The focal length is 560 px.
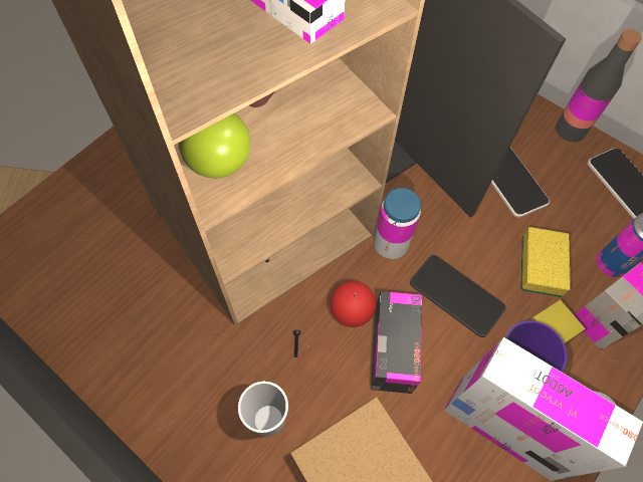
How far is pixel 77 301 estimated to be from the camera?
0.906 m

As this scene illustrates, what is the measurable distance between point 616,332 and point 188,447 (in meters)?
0.649

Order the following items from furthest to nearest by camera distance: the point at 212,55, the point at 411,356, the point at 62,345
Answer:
the point at 62,345
the point at 411,356
the point at 212,55

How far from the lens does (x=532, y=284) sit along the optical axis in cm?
90.0

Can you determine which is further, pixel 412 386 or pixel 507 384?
pixel 412 386

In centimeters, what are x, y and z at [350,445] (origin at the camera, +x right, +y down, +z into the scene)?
(3.9, 27.9, 76.3)

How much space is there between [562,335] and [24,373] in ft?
2.380

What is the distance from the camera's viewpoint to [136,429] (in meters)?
0.818

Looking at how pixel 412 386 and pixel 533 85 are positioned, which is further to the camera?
pixel 412 386

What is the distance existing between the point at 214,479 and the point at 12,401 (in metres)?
1.128

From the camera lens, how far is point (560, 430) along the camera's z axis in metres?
0.635

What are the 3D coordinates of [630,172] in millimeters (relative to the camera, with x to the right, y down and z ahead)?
(567, -126, 1028)

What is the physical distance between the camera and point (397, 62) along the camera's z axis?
0.621m

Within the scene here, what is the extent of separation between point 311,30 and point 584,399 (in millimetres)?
498

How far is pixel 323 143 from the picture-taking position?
664 mm

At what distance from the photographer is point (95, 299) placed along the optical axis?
2.978 feet

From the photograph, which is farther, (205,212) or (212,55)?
(205,212)

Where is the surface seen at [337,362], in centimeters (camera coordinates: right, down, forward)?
(2.4, 18.8, 86.8)

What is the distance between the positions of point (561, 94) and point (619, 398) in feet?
2.498

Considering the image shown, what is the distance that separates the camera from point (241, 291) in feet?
2.992

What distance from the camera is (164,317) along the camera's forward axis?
0.896 m

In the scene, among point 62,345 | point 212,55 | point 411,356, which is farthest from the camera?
point 62,345

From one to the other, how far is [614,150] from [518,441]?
23.83 inches
